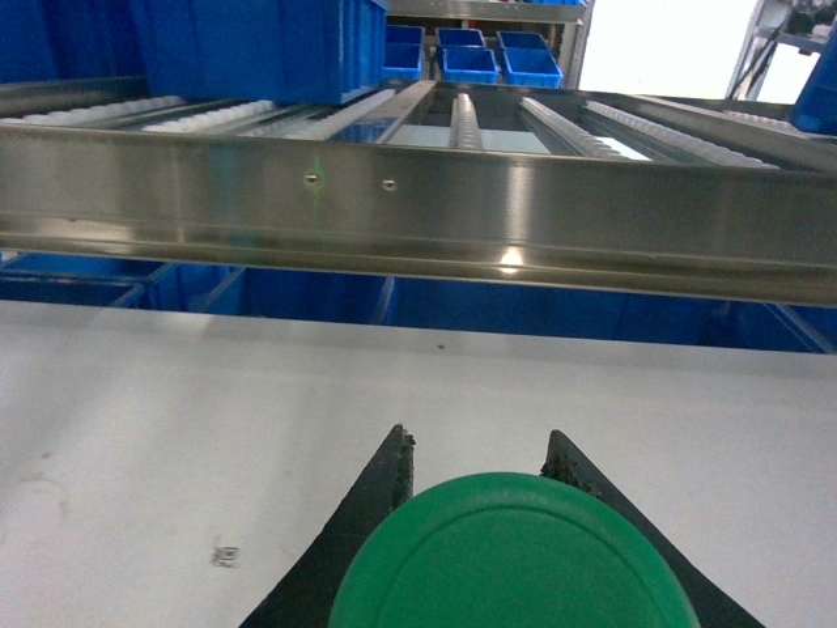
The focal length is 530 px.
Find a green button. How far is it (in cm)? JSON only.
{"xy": [492, 550], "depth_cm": 6.2}
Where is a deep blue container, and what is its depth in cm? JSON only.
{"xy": [285, 51], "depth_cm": 79.1}
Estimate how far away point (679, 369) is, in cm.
46.8
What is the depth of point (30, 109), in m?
0.646
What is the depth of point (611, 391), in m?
0.440
